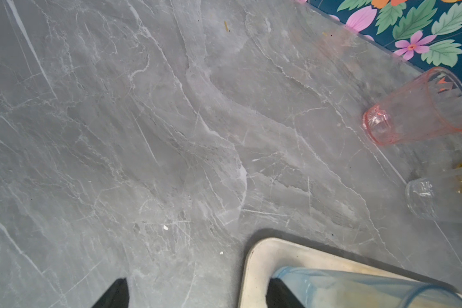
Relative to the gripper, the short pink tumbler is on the right.
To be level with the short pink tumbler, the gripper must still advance 202 mm.
